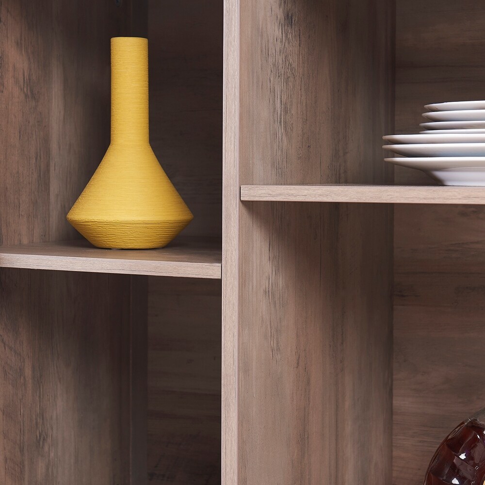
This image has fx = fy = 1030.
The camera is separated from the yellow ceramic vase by 1114 millimeters.
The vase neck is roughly 41 millimeters across.
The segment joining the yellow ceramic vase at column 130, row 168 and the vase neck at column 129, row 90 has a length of 89 millimeters.
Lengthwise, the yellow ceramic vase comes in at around 228 millimeters.
